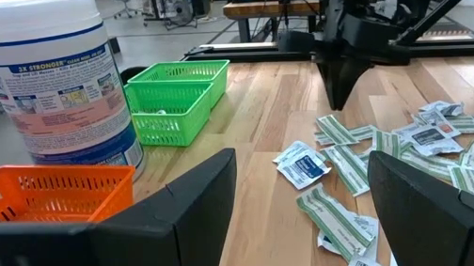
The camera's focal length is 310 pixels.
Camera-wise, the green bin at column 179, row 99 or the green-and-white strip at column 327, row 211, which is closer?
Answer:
The green-and-white strip
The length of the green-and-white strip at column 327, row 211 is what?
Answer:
3.4 inches
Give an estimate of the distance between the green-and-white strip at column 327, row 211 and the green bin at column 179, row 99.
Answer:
13.1 inches
